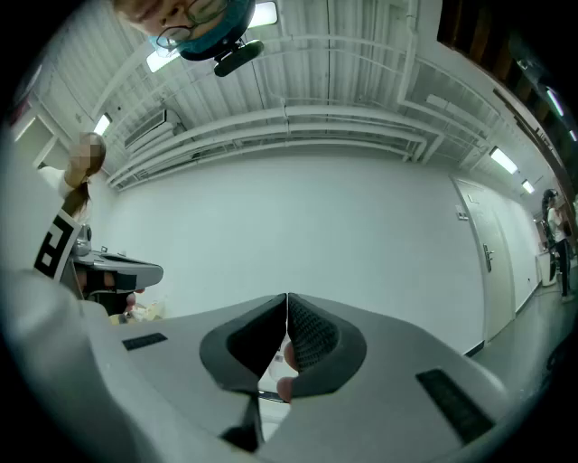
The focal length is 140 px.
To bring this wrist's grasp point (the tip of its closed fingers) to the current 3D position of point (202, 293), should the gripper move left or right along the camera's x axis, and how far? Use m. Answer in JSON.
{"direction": "left", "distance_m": 0.677}

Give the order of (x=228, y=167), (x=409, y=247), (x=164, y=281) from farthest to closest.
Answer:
(x=228, y=167), (x=164, y=281), (x=409, y=247)

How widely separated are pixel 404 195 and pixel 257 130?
1.558m

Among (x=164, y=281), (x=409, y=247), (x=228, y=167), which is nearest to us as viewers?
(x=409, y=247)

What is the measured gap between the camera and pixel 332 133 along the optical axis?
1361 mm

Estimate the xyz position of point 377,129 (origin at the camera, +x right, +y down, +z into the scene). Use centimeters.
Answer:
(87.8, -97.0, 102.1)

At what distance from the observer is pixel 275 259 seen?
38.62 inches

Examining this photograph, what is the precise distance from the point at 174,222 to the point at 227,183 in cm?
75.3

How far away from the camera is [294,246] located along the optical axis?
1002 mm

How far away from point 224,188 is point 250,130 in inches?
25.91

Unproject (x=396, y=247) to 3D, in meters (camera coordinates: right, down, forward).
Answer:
(0.835, 0.144, 0.884)

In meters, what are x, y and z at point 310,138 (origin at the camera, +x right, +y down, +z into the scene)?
(0.240, -0.948, 1.281)

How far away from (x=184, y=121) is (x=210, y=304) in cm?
209.4

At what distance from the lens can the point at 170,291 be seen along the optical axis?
3.193ft

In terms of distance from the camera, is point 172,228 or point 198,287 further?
point 172,228

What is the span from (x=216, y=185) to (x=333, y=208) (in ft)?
4.111

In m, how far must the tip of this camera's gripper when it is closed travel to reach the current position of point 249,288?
0.934

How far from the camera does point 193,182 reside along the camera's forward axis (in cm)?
149.7

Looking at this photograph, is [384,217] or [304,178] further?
[304,178]

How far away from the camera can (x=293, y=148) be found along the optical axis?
1463mm

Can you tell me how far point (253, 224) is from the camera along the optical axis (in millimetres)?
1122

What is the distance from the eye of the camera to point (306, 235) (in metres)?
1.022

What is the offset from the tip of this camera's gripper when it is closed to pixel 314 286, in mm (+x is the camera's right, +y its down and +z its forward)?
(191, 335, 764)

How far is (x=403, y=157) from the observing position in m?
1.193

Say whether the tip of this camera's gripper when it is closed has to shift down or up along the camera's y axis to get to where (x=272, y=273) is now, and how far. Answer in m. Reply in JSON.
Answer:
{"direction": "down", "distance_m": 0.268}

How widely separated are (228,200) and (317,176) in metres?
0.892
